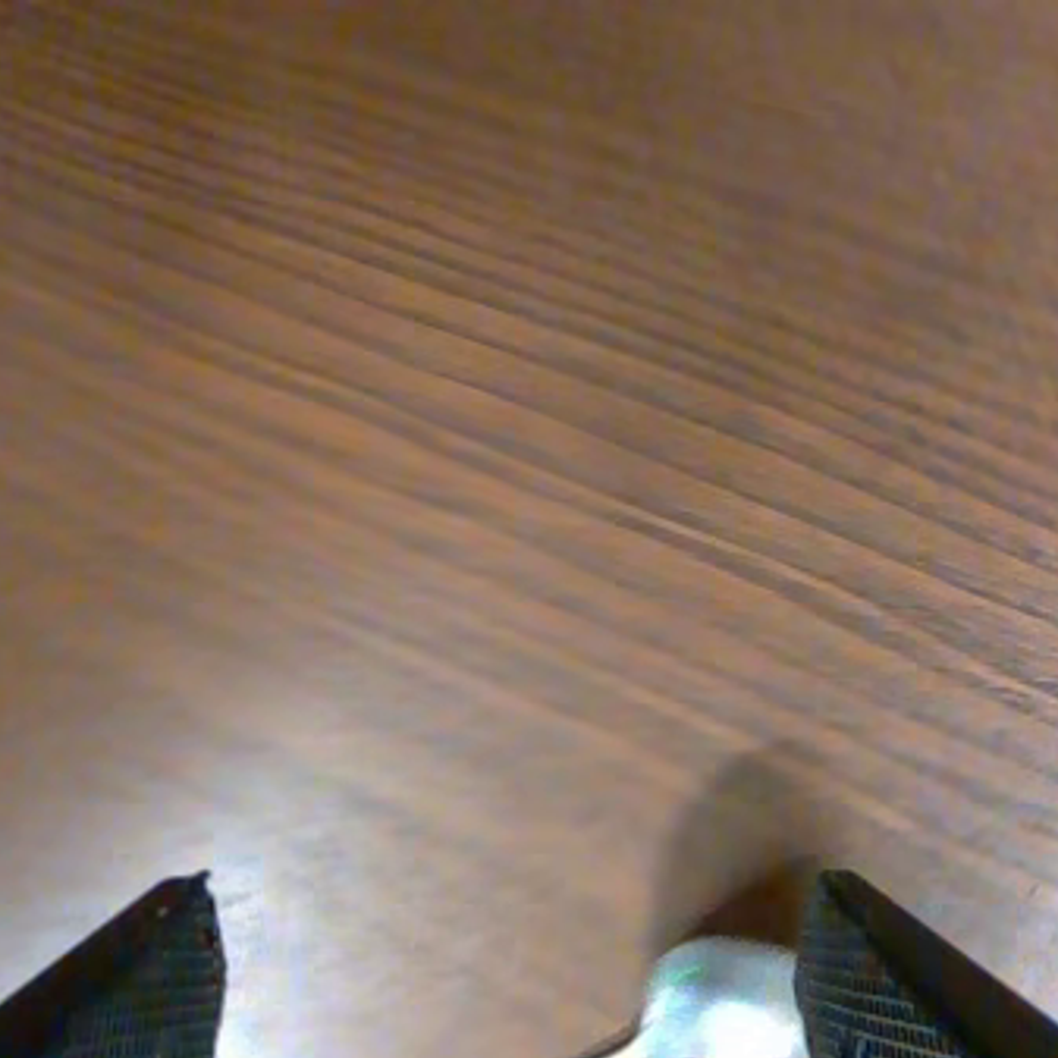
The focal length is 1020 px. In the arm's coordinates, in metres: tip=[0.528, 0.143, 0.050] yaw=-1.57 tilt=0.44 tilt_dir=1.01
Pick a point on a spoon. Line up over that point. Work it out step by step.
Spoon: pixel (720, 1015)
Where the gripper would land: (650, 732)
Error right in the picture ≈ 0.012 m
Error up in the picture ≈ -0.041 m
Picture right, in the arm's axes = (cos(yaw), sin(yaw)) = (cos(-1.57), sin(-1.57)) = (0.001, -1.000)
Picture up, in the arm's axes = (-sin(yaw), cos(yaw)) = (1.000, 0.001)
Move = error right × picture right + error up × picture up = 0.012 × (0.001, -1.000) + (-0.041) × (1.000, 0.001) = (-0.041, -0.012) m
New position = tip + move = (0.528, 0.143) + (-0.041, -0.012) = (0.487, 0.131) m
Distance to move = √((-0.041)² + (-0.012)²) = 0.043 m
Lined up already (within 0.02 m)? 0.043 ≥ 0.02, so no
